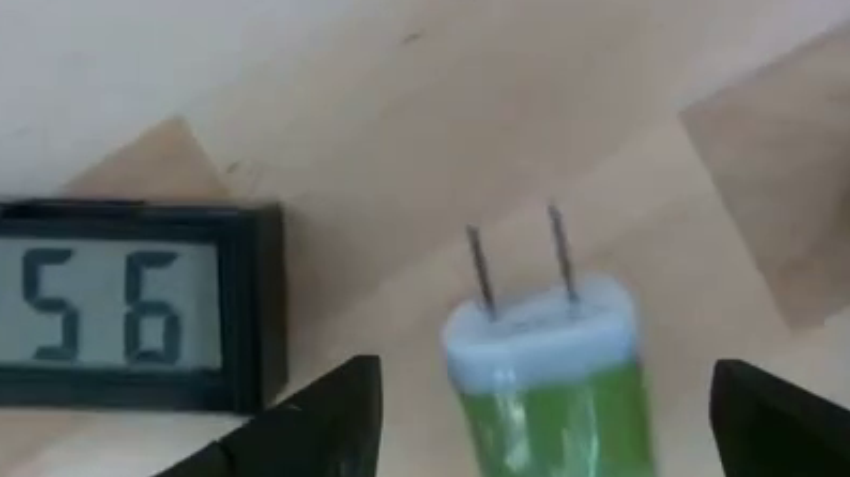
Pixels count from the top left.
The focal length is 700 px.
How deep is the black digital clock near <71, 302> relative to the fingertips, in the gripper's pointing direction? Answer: roughly 7 millimeters
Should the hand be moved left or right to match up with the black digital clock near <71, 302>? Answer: left
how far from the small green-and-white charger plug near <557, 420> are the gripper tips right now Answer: roughly 11 millimeters
